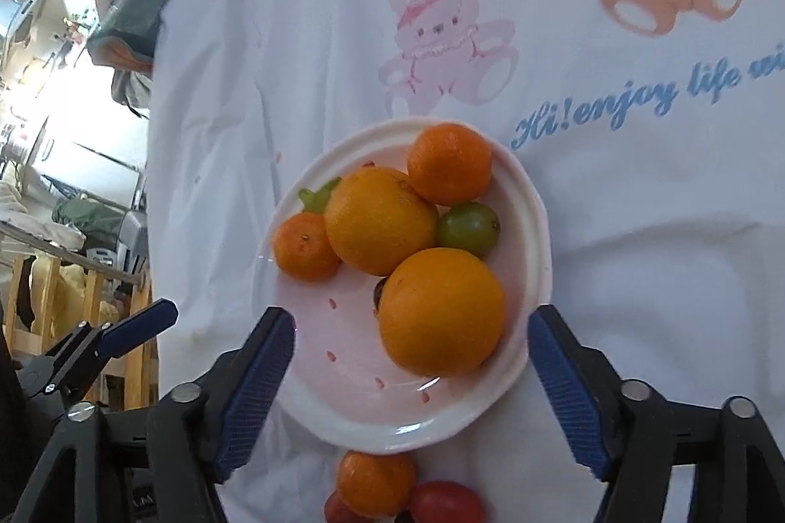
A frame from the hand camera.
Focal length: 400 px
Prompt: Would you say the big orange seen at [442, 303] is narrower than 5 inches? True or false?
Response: true

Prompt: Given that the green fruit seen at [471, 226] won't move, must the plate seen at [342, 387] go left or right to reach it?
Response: right

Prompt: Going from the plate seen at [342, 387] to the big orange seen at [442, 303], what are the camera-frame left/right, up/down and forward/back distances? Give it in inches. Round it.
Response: right 2; up 3; back 2

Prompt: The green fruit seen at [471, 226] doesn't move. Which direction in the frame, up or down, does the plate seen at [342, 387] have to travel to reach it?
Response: up

